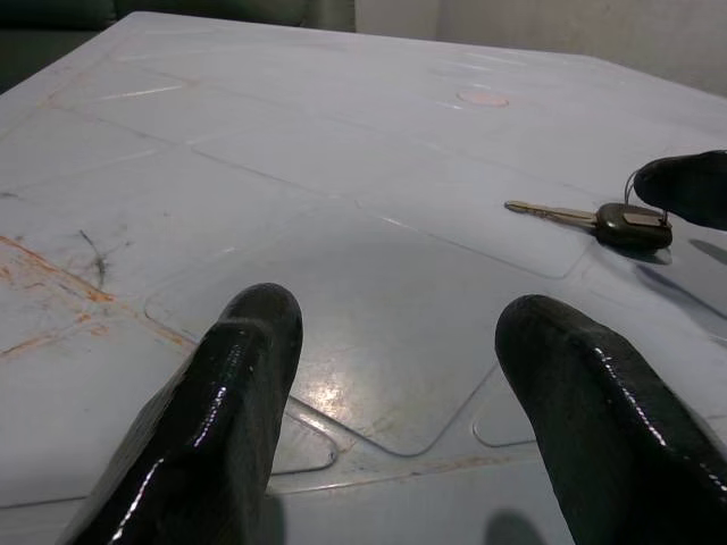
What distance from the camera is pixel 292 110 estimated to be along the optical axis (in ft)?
1.16

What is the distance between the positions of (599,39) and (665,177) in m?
0.95

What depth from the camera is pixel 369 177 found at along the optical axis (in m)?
0.26

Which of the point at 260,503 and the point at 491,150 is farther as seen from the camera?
the point at 491,150

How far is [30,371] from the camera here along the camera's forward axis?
0.421ft

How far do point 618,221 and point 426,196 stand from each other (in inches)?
3.67

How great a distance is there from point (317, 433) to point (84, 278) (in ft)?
0.34

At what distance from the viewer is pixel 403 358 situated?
14.8 centimetres

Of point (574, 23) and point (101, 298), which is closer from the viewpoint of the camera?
point (101, 298)

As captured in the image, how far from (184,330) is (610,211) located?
0.20 m

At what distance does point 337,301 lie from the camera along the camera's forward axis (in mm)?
168

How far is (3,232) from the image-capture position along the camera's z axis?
0.18m

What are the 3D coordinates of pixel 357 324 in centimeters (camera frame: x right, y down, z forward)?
(-0.4, 1.8, 15.9)

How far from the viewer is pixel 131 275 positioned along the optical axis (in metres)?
0.17

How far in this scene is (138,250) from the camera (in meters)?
0.18

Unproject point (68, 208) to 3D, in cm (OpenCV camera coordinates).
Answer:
(-13.0, -2.7, 20.0)

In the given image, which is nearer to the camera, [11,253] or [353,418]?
[353,418]
